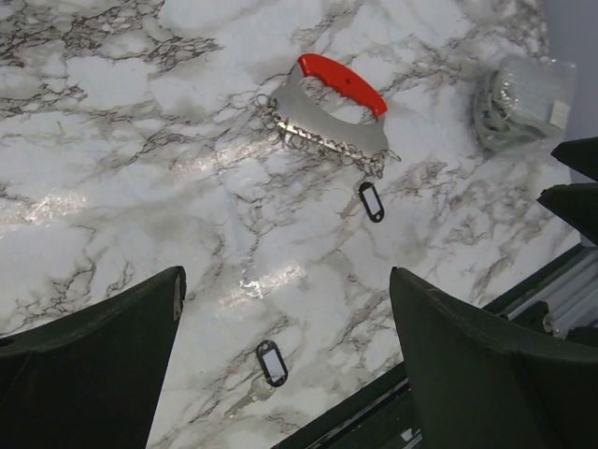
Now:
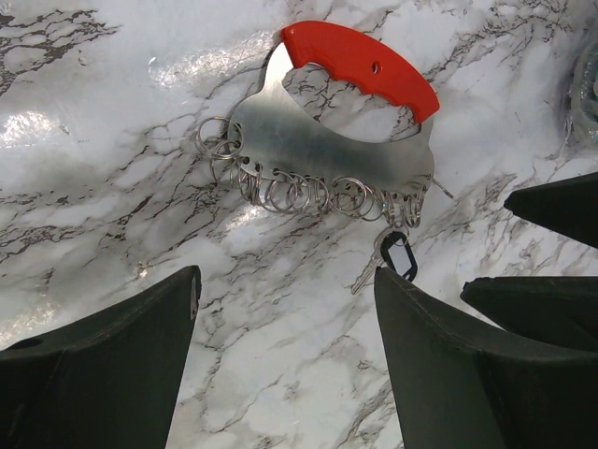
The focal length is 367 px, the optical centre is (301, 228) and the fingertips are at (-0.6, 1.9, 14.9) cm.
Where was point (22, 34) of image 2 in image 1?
[184, 45]
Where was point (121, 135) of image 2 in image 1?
[219, 95]
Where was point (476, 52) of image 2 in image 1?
[407, 84]
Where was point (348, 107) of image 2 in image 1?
[334, 102]
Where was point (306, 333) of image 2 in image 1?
[311, 239]
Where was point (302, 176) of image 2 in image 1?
[309, 134]
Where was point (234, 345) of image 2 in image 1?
[266, 234]
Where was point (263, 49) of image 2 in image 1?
[289, 65]
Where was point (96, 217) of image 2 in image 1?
[201, 134]
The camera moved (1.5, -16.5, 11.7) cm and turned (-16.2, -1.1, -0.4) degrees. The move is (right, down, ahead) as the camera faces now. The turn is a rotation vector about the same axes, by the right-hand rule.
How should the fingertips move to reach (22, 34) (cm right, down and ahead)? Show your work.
Match in image 1: (184, 45)
Lens distortion: small
With the camera's turn undone = (184, 45) rotated by (16.2, 1.1, 0.4) degrees = (169, -110)
Disparity in x = 169 - 22 = 147 px
Pixels from centre = 169 - 301 = -132 px
Depth = (focal length · move right - pixels from centre · move ahead) / disparity = (367 · 1.5 - (-132) · 11.7) / 147 = (550.5 - (-1544.4)) / 147 = 2094.9 / 147 = 14.3 cm
Right of the camera = (x - centre x) · depth / focal length = (22 - 301) · 14.3 / 367 = -10.9 cm
Down from the camera = (y - centre y) · depth / focal length = (34 - 228) · 14.3 / 367 = -7.6 cm
Offset = (right, down, depth) - fingertips = (-10.9, -7.6, 14.3) - (-0.6, 1.9, 14.9) = (-10.3, -9.5, -0.6) cm
Is that point where the fingertips would close? no
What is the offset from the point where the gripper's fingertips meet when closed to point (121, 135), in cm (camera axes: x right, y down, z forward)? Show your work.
Match in image 1: (219, 95)
Lens distortion: small
With the camera's turn undone = (219, 95) rotated by (16.2, 1.1, 0.4) degrees = (215, -40)
Disparity in y = -40 - 135 = -175 px
Pixels from centre = -40 - 228 = -268 px
Depth = (focal length · move down - pixels from centre · move ahead) / disparity = (367 · (-16.5) - (-268) · 11.7) / (-175) = (-6055.5 - (-3135.6)) / (-175) = -2919.9 / (-175) = 16.7 cm
Right of the camera = (x - centre x) · depth / focal length = (121 - 301) · 16.7 / 367 = -8.2 cm
Down from the camera = (y - centre y) · depth / focal length = (135 - 228) · 16.7 / 367 = -4.2 cm
Offset = (right, down, depth) - fingertips = (-8.2, -4.2, 16.7) - (-0.6, 1.9, 14.9) = (-7.6, -6.1, 1.8) cm
Is that point where the fingertips would close? no
